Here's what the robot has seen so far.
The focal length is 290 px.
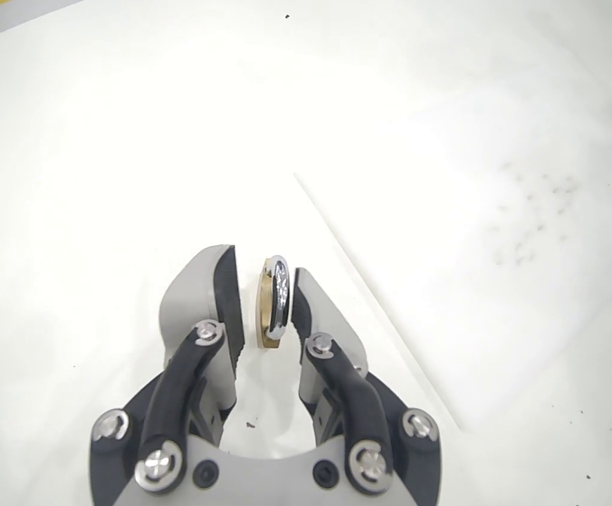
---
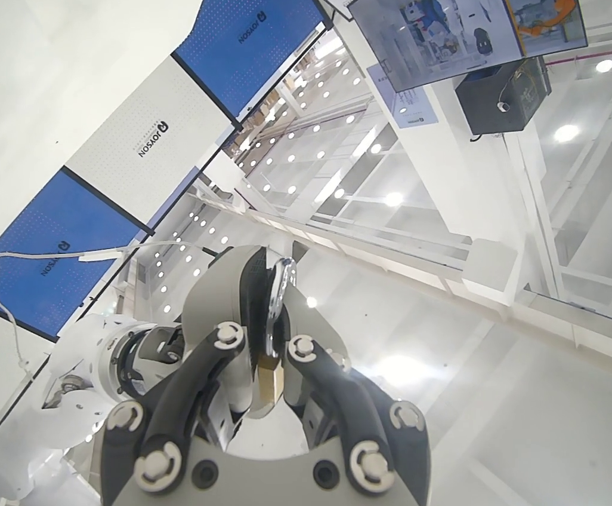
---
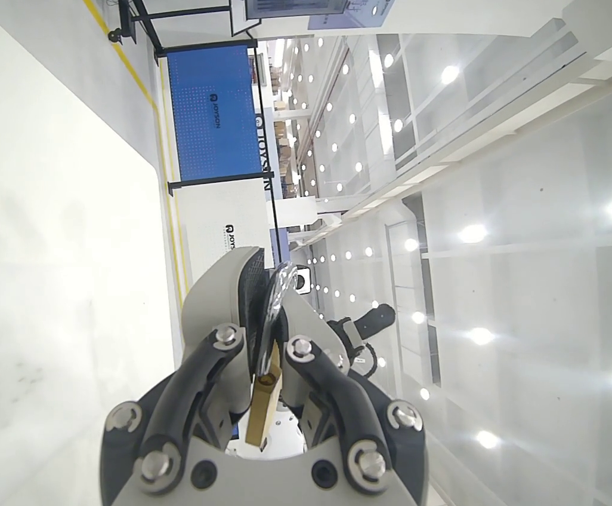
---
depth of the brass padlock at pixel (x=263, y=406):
12.0 centimeters.
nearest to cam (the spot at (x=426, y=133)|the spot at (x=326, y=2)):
The spot at (x=326, y=2).
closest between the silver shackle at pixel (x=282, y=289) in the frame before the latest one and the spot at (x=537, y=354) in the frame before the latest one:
The silver shackle at pixel (x=282, y=289) in the frame before the latest one.
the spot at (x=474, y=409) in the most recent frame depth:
447.7 centimeters.
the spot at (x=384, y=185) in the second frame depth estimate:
558.6 centimeters.
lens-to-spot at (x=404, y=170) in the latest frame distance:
524.1 centimeters.
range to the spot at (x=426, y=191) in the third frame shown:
532.3 centimeters.
